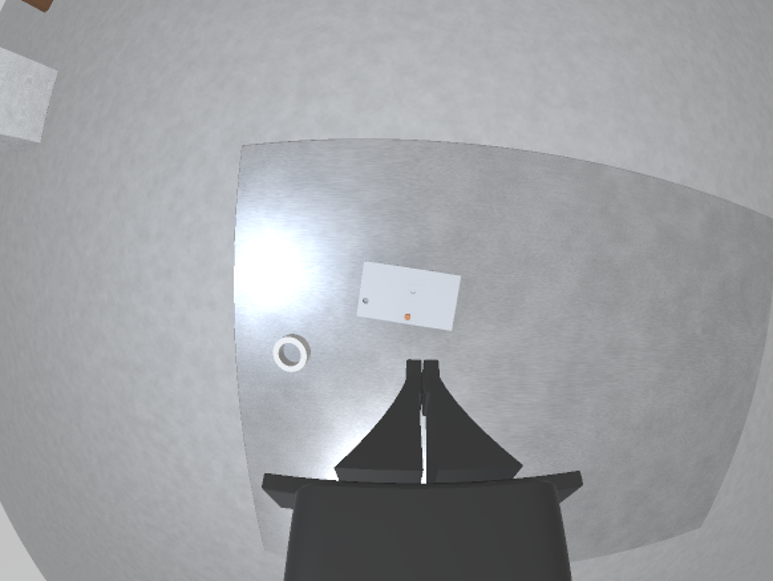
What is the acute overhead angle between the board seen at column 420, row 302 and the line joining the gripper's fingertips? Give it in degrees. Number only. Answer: 8
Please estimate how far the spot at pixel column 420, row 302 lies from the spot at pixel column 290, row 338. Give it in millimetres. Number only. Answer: 175
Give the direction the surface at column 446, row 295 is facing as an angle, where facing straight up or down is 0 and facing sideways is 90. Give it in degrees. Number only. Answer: 0
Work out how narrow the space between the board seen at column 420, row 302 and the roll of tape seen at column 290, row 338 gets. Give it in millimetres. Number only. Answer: 79
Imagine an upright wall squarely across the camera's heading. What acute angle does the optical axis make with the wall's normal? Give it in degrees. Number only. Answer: 83
